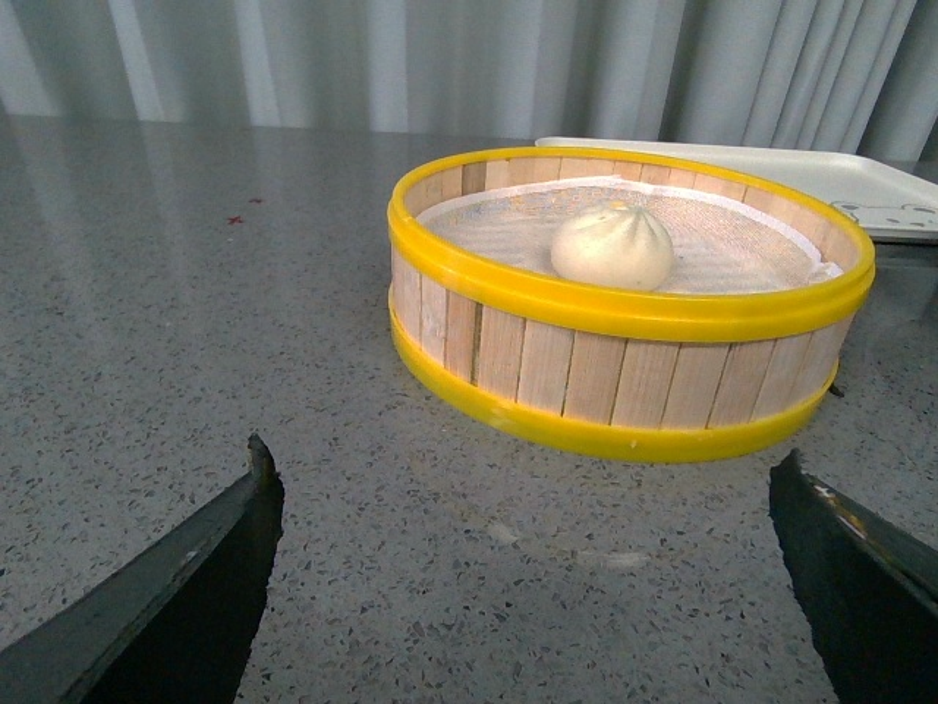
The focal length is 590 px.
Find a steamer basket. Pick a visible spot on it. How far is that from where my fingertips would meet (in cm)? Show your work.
Where the fingertips would meet: pixel (519, 484), depth ~ 10.2 cm
Steamer basket: pixel (581, 367), depth ~ 20.2 cm
Ahead = object depth - fingertip depth = 20.2 - 10.2 = 10.0 cm
Right of the fingertips ~ 3.0 cm
Down from the fingertips ~ -1.9 cm
Distance = sqrt(ahead**2 + right**2 + down**2) = sqrt(10.0**2 + 3.0**2 + (-1.9)**2) = 10.6 cm
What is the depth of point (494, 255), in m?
0.305
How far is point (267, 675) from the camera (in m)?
0.144
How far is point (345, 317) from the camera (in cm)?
30.3
